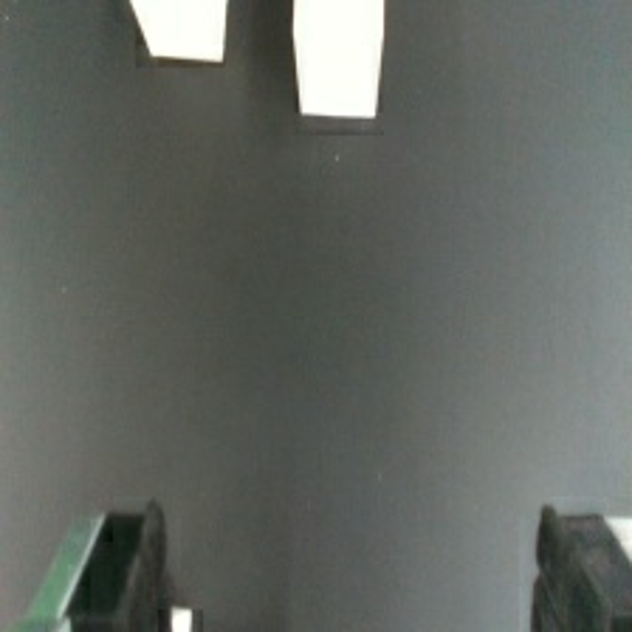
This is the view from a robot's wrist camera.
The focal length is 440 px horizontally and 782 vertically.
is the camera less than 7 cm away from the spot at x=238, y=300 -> no
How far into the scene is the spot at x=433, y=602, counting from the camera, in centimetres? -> about 15.1 cm
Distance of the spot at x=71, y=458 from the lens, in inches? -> about 6.4 in
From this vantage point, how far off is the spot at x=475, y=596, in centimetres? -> about 15.0 cm
